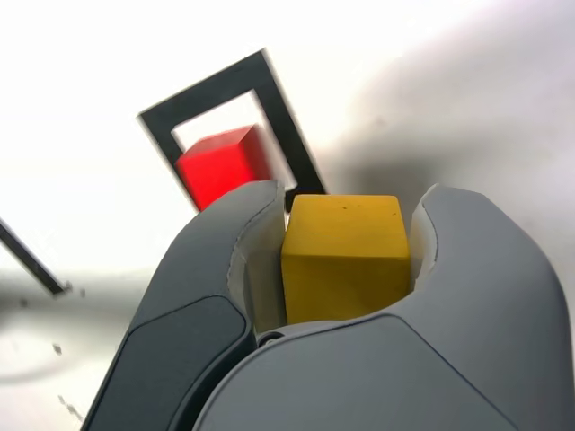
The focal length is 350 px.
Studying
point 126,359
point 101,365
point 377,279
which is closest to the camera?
point 126,359

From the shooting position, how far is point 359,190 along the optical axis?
0.240 meters

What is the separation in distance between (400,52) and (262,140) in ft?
0.317

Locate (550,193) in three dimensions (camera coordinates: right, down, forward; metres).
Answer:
(0.171, -0.015, 0.223)

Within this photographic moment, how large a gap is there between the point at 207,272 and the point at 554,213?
0.808ft

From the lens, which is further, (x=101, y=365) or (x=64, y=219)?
(x=101, y=365)

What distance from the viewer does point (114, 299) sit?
1.073 feet

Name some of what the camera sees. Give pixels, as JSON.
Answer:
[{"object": "yellow cube", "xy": [347, 260]}]

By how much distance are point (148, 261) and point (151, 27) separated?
180 mm

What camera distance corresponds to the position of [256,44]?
0.667 feet

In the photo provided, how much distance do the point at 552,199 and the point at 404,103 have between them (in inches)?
4.64

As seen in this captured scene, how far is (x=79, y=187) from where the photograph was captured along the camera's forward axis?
10.62 inches

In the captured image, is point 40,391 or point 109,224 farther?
point 40,391

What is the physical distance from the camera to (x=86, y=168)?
0.260 meters

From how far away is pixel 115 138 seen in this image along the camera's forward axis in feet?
0.804

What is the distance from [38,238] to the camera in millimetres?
302

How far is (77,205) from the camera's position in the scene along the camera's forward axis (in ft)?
0.913

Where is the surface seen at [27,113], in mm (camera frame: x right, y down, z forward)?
(-181, -72, 245)
